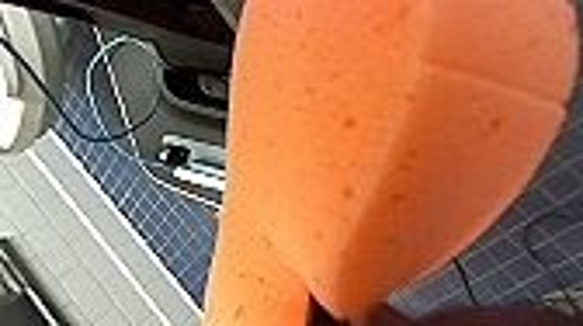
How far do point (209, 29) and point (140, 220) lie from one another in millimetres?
877

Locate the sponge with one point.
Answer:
(390, 147)

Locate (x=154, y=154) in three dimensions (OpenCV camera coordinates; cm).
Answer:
(-21.0, -1.9, 49.4)

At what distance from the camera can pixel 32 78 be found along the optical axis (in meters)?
0.44

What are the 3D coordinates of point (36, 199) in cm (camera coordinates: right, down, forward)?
(-75.2, 10.3, 91.7)

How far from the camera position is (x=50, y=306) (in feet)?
2.52

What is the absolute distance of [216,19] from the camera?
0.32m

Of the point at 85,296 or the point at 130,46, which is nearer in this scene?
the point at 130,46

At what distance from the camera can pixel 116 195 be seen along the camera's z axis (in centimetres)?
104.3

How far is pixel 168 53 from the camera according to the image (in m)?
0.37

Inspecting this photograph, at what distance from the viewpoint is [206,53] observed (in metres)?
0.35

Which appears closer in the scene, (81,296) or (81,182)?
(81,296)

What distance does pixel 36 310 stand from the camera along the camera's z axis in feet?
2.43

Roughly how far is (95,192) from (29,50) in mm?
722

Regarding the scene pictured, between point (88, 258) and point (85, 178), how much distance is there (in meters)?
0.31

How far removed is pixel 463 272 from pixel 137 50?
82.9 centimetres

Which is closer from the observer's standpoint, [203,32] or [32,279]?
[203,32]

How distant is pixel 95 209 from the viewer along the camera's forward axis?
3.331 feet
